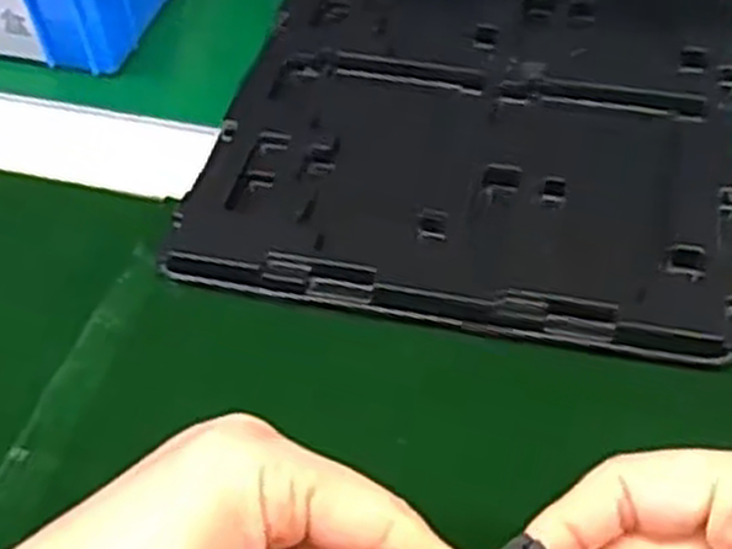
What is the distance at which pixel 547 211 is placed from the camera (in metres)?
0.39

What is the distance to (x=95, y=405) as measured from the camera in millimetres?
356

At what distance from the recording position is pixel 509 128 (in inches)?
16.57

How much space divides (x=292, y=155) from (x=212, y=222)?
1.97 inches

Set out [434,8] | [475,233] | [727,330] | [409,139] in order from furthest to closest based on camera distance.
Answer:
[434,8] → [409,139] → [475,233] → [727,330]

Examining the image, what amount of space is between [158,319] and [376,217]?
0.09 m

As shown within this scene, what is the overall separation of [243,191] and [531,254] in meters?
0.12

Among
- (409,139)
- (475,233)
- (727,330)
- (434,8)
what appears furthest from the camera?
(434,8)

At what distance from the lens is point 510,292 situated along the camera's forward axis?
36.4 centimetres

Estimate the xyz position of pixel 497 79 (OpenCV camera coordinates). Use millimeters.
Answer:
(60, -89, 446)

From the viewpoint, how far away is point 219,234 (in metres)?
0.38

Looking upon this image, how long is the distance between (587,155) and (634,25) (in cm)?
9.8

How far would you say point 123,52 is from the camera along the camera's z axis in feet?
1.55

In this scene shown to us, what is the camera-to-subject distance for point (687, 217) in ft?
1.24

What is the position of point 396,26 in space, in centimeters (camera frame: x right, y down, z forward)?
(1.5, -11.9, 47.5)

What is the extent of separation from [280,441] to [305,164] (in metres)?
0.20

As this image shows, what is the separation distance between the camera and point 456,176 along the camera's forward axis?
0.40m

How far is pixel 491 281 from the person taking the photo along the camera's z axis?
0.37 metres

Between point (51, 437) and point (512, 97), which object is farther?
point (512, 97)

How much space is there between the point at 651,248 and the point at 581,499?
152mm

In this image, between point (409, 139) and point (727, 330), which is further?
point (409, 139)

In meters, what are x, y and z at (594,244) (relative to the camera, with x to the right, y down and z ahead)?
(0.087, -0.012, 0.374)

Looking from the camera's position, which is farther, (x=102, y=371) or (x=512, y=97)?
(x=512, y=97)
